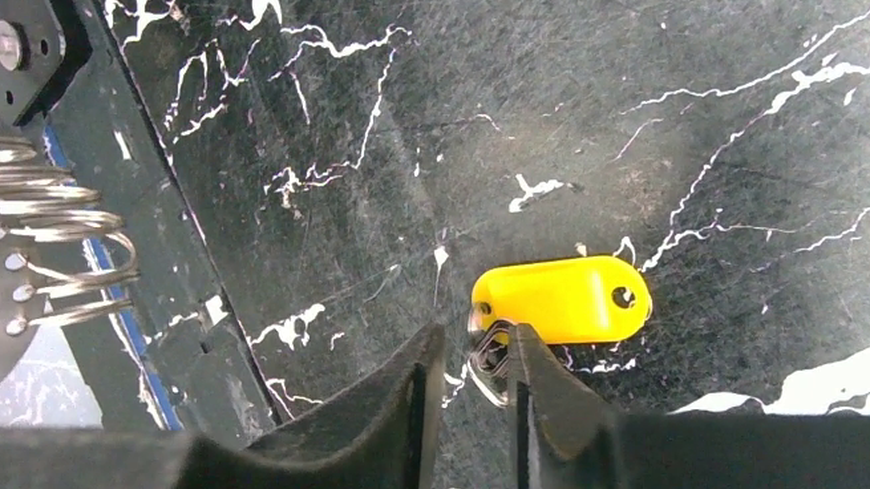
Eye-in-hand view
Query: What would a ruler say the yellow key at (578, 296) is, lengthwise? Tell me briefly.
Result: The true length of the yellow key at (578, 296), not its pixel size, is 4.8 cm.
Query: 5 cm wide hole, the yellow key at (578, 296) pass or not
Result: yep
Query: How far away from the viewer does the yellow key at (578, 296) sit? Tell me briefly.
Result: The depth of the yellow key at (578, 296) is 14.2 cm.
